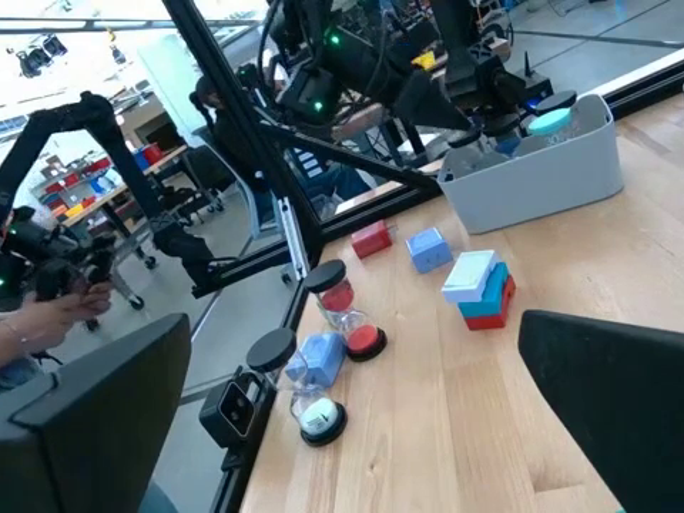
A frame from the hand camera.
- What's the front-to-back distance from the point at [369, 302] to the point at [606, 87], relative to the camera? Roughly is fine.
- 8 inches
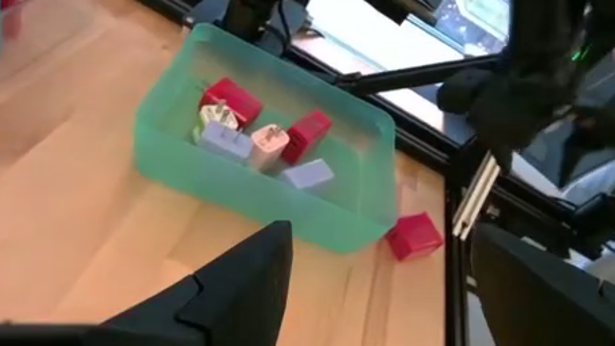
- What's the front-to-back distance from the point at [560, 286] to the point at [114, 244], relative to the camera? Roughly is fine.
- 12 inches
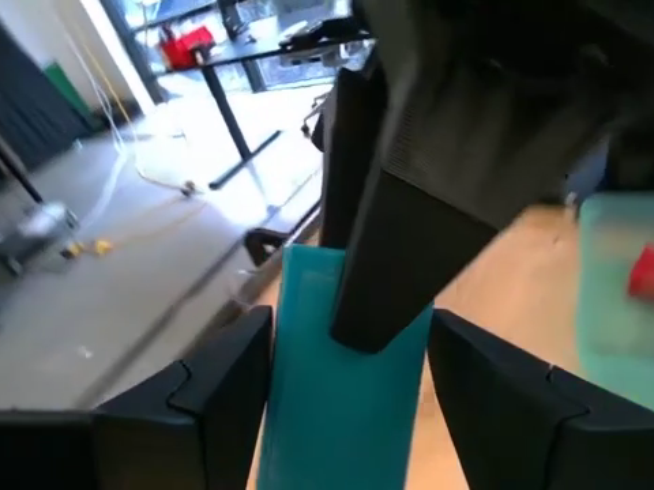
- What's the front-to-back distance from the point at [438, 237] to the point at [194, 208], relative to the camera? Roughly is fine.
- 108 inches
